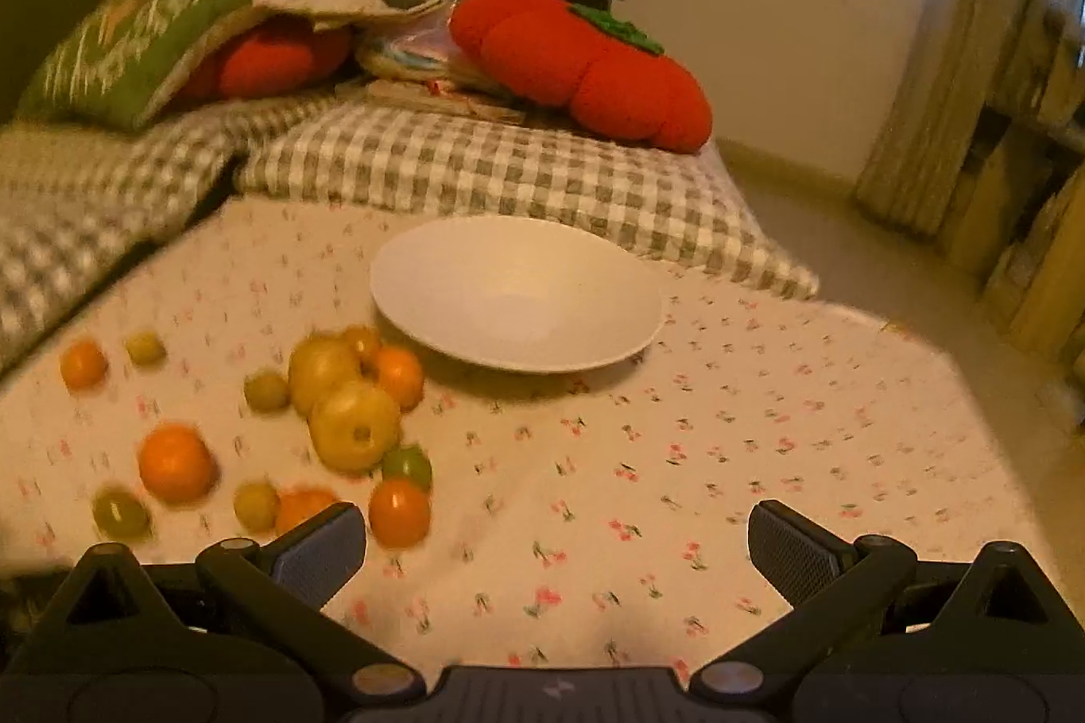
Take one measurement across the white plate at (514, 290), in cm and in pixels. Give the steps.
True size ~ 20.2 cm
Opposite edges: (369, 280), (664, 315)
Size in the image = sqrt((664 - 369)**2 + (315 - 280)**2) = 297 px
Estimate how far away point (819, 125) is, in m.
2.14
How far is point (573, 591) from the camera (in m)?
0.27
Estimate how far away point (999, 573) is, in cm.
6.7
